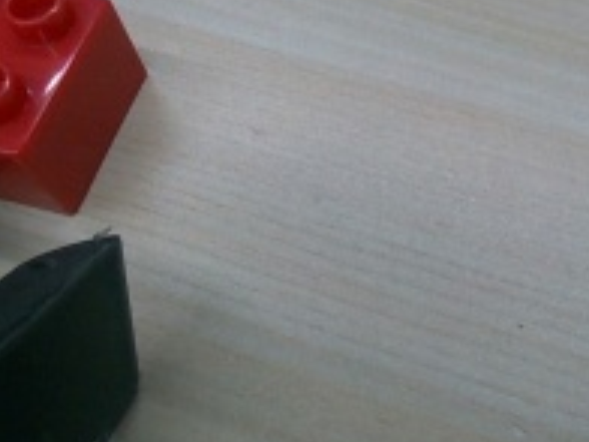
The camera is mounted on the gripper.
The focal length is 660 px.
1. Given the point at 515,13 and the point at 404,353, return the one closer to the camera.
Between the point at 515,13 and the point at 404,353, the one closer to the camera is the point at 404,353.
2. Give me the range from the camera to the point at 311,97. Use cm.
In camera coordinates, the point at 311,97 has a depth of 12.1 centimetres.
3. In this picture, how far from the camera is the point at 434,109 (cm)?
From where the picture was taken, the point at 434,109 is about 11.7 centimetres away.
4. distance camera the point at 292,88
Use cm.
The point at 292,88 is at a depth of 12.3 centimetres.
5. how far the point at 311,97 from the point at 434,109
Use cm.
A string stretched from the point at 311,97 to the point at 434,109 would measure 2.3 centimetres.
